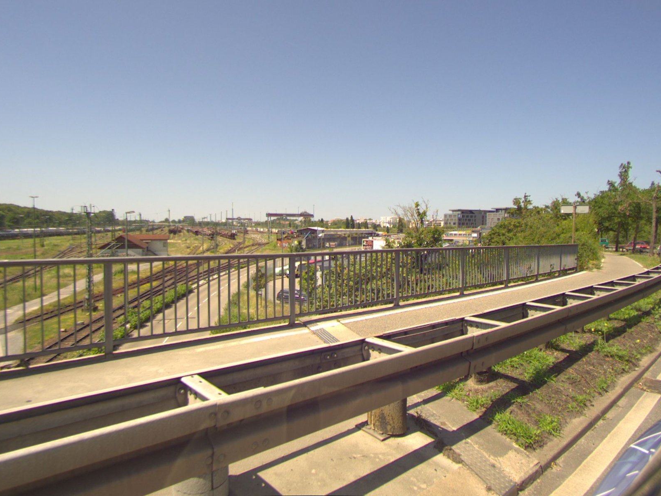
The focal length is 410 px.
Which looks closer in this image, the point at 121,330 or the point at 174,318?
the point at 121,330

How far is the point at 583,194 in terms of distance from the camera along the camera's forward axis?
201 ft

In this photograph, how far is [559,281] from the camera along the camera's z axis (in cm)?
1205

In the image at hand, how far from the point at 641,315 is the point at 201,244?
6584 cm

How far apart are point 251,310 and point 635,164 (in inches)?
1832

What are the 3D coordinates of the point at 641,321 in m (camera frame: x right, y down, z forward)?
(4.74, 1.07, 6.46)

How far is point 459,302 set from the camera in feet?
25.9

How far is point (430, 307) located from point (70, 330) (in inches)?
1556

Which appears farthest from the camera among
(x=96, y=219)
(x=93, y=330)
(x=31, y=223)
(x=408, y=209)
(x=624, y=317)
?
(x=31, y=223)

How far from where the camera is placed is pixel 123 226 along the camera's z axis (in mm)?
37185

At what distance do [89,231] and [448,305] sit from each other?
46233 mm

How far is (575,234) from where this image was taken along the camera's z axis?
61.4 feet

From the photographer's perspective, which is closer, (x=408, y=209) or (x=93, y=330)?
(x=408, y=209)

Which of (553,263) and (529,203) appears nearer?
(553,263)

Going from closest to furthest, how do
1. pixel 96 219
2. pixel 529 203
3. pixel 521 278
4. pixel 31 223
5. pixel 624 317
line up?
pixel 624 317 → pixel 521 278 → pixel 96 219 → pixel 529 203 → pixel 31 223

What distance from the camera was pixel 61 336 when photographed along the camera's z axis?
113ft

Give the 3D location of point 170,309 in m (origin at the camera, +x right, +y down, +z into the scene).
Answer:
(-17.81, 6.60, 45.16)

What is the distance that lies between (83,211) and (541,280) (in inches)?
1792

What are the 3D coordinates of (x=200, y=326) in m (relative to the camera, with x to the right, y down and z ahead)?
(-12.24, 7.08, 38.17)

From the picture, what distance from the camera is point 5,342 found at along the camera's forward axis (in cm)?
3237

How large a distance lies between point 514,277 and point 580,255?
24.1 ft

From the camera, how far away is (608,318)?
6321 mm

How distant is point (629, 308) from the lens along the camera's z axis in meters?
6.98
